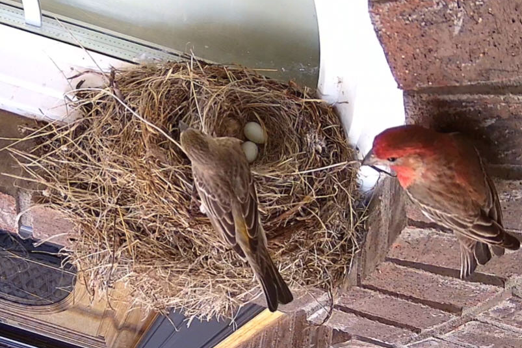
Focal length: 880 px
How far does the brown streaked bird at (x=233, y=204) extend at its longest? Tell me briefly.

The physical length of the brown streaked bird at (x=233, y=204) comes to roughly 15.3 cm.

Is the bird nest at (x=158, y=185) more than 60 cm in width? (yes/no)

No

